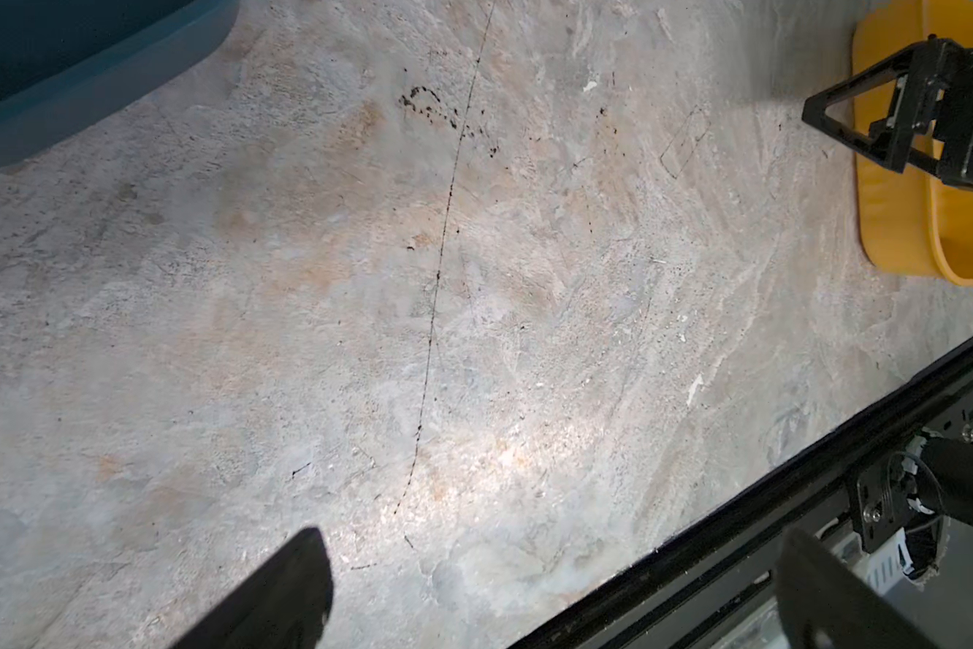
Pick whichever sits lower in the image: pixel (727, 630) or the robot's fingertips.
pixel (727, 630)
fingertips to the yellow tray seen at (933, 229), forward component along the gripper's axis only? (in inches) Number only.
11
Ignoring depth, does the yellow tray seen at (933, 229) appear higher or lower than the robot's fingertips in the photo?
higher
